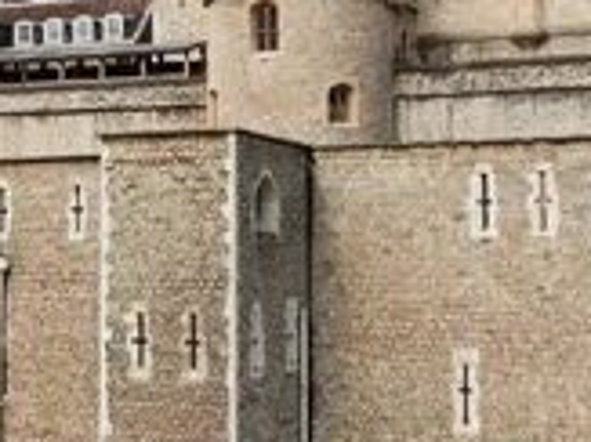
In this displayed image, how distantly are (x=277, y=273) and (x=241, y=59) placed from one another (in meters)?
7.13

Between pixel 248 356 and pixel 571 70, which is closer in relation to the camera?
pixel 248 356

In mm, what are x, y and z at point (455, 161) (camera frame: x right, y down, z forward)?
(2242, -839, 20134)

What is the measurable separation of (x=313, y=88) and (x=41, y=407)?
7.80 metres

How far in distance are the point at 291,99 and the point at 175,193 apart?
22.3 ft

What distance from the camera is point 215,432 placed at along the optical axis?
18737 millimetres

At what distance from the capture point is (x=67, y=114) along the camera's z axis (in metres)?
33.8

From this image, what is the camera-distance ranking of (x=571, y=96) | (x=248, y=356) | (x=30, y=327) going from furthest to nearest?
(x=571, y=96) > (x=30, y=327) > (x=248, y=356)

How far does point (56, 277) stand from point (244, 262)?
4.73 meters

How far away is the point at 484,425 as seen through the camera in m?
19.6

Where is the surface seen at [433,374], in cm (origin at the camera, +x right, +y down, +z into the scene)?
(194, 219, 1996)

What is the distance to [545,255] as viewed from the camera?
64.0 ft

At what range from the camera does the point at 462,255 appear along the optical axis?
19956 mm

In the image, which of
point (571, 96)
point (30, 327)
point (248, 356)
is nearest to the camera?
point (248, 356)

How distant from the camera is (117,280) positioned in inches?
775

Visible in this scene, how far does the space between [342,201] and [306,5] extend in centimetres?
622

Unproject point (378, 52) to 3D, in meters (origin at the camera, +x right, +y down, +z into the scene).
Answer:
(1.53, -3.13, 26.43)

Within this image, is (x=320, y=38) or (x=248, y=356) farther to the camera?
(x=320, y=38)

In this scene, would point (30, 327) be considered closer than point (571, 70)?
Yes

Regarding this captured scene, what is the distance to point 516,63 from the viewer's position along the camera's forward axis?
28.5 m

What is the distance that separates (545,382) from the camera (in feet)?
63.4

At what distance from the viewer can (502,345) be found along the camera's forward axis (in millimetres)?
19607

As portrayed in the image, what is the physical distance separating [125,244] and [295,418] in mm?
3529
